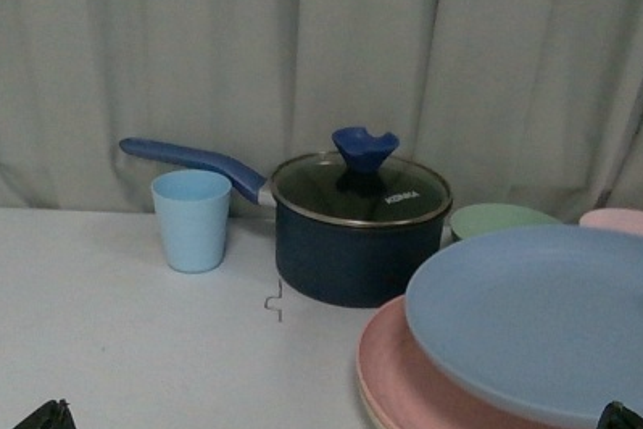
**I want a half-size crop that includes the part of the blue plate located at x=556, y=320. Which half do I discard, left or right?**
left

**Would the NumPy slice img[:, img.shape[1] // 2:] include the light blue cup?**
no

